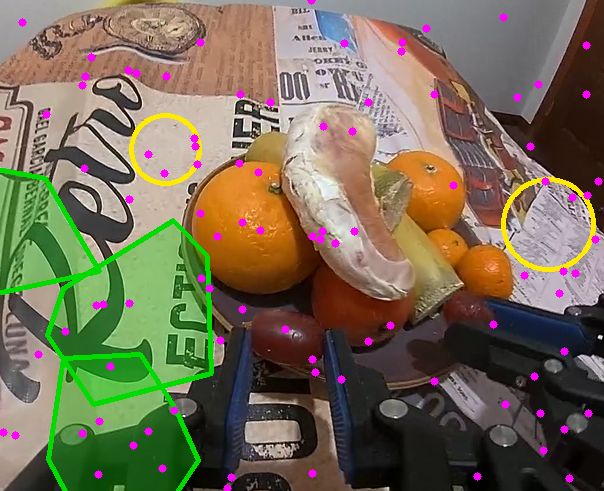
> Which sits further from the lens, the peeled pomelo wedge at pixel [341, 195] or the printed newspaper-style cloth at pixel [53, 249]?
The printed newspaper-style cloth
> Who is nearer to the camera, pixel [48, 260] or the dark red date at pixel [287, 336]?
The dark red date at pixel [287, 336]
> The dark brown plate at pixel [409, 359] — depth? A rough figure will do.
167 millimeters
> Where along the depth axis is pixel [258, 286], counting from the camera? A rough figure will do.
167 millimeters
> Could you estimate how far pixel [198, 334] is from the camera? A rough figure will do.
169 millimeters
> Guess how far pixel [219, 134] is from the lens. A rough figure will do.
285 millimeters
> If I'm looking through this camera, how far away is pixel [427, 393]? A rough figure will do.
169 millimeters
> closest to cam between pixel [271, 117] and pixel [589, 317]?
Pixel [589, 317]
